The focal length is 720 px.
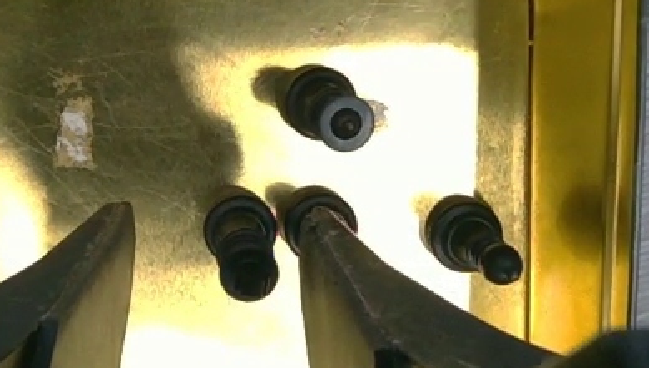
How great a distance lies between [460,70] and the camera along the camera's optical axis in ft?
0.650

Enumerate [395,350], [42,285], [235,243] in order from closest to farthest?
[395,350], [42,285], [235,243]

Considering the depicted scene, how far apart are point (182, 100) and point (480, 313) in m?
0.104

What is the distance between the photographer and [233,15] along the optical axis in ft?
0.605

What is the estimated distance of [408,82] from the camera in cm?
19.6

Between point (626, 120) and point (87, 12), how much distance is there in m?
0.128

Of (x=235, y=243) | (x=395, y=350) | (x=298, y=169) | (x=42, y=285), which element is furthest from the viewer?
(x=298, y=169)

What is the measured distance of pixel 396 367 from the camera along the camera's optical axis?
69mm

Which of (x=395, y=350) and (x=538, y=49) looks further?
(x=538, y=49)

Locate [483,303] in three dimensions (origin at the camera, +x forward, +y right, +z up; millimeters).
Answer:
(215, 44, -34)

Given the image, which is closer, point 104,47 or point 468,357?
point 468,357

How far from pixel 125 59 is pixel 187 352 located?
8.4 centimetres

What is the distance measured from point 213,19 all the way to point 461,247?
0.087m

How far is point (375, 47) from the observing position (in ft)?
0.632

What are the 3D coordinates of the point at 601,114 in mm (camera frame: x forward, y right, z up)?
(168, 61, 16)

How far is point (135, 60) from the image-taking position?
0.599 ft

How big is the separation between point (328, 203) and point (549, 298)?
0.067m

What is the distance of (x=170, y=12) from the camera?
0.181 m

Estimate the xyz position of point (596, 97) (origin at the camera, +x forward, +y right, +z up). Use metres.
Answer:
(0.170, 0.060, 0.020)

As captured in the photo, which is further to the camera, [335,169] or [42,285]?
[335,169]

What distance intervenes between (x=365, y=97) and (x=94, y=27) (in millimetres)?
74

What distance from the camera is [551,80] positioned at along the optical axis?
193 millimetres

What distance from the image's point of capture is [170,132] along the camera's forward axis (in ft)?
0.618
